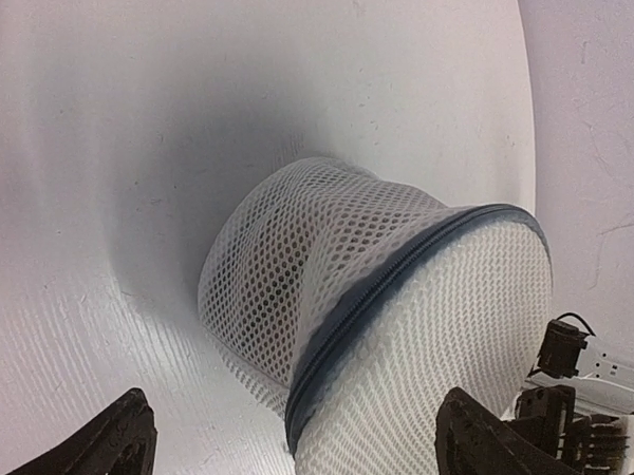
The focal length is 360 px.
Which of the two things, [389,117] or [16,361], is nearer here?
[16,361]

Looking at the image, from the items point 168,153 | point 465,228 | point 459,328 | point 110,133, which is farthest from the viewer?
point 168,153

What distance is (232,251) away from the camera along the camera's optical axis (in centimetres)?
18.5

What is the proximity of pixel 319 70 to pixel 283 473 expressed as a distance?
1.117ft

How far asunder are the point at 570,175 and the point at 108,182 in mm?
736

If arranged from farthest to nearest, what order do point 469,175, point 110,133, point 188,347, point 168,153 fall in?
1. point 469,175
2. point 188,347
3. point 168,153
4. point 110,133

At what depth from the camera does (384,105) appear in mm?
291

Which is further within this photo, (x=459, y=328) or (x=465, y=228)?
(x=459, y=328)

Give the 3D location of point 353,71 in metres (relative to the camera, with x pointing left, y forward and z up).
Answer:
(-0.030, 0.264, 0.131)

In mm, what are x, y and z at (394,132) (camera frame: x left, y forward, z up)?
(-69, 304, 92)

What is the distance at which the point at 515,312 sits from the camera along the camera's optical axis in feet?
0.499

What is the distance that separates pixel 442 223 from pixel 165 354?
0.576 ft

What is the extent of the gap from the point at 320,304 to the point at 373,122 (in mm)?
211

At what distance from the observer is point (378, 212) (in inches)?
5.23

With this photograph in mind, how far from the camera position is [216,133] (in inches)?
7.94

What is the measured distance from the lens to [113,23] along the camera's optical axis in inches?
5.87

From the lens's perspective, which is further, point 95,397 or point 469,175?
point 469,175

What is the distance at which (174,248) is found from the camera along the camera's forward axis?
0.196 metres

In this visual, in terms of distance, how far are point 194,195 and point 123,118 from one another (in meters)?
0.061

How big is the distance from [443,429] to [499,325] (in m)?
0.072

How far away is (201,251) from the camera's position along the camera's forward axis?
207mm

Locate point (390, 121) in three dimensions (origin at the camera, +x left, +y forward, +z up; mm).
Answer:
(-64, 299, 100)

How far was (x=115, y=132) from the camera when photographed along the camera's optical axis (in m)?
0.163
